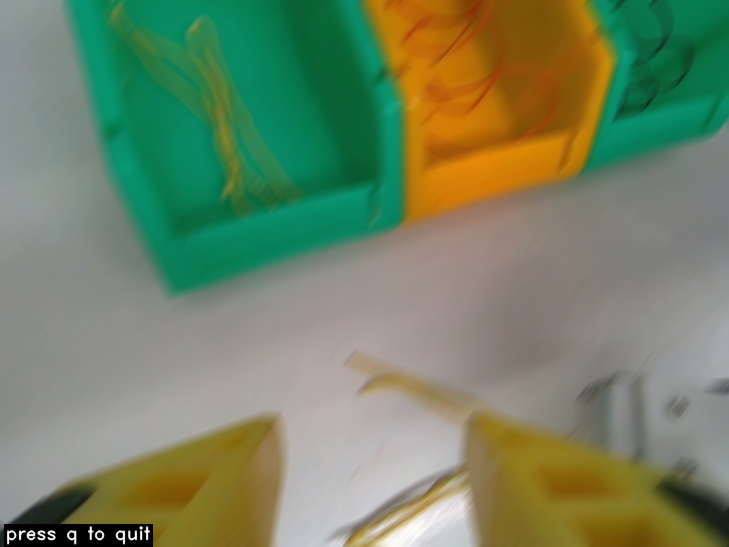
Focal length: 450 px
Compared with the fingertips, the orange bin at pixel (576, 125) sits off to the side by 12 centimetres to the right.
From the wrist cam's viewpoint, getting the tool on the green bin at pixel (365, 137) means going up.
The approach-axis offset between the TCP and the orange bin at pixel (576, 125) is 19 centimetres.
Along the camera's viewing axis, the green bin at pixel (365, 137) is 22 centimetres out.
